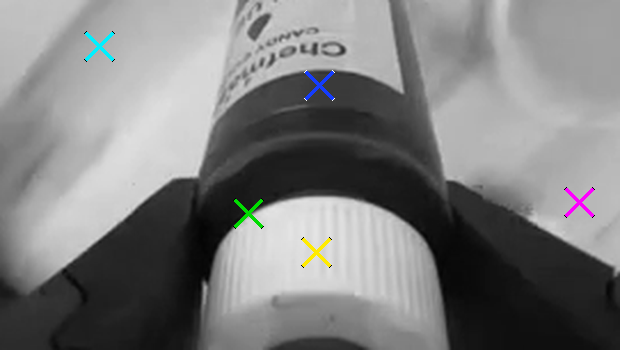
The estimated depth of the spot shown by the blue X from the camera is 9.8 cm.
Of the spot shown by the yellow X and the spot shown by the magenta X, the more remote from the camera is the spot shown by the magenta X.
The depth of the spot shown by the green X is 9.1 cm.
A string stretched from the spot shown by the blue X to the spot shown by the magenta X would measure 27.5 cm.
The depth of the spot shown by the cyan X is 30.8 cm.
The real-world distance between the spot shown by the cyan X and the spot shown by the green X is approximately 23.9 cm.
